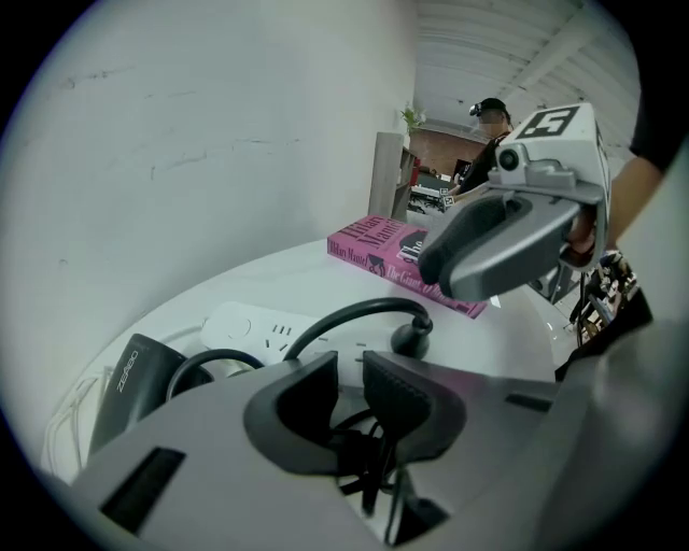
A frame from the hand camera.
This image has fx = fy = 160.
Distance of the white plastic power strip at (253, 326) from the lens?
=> Approximately 122 mm.
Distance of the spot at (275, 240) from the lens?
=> Approximately 364 mm.
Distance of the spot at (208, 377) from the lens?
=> Approximately 94 mm.
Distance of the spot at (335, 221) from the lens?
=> Approximately 607 mm.
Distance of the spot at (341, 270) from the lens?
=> Approximately 242 mm.
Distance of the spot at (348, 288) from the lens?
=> Approximately 213 mm.
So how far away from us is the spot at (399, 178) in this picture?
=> Approximately 859 mm.
